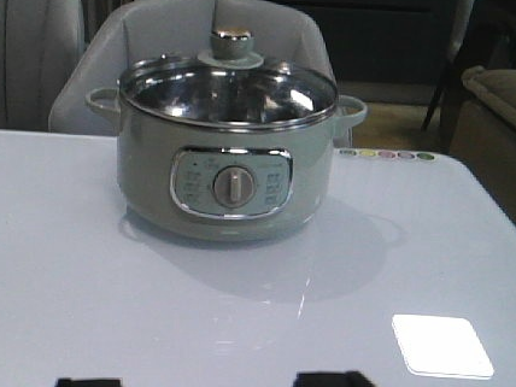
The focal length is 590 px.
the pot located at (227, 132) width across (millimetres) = 253
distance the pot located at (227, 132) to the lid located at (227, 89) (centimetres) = 10
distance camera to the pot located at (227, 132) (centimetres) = 55
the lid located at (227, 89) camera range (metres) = 0.63
